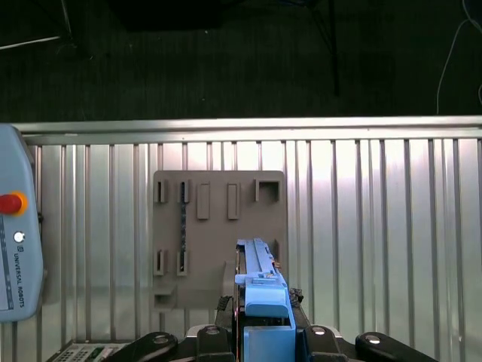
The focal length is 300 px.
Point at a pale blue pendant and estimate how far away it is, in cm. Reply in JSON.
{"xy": [16, 256], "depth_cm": 43.4}
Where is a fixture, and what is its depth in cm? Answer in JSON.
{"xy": [219, 219], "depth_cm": 46.4}
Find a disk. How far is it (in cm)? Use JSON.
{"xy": [259, 289], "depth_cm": 12.7}
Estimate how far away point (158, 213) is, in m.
0.467
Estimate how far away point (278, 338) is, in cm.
11.5
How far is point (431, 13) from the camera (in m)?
1.322
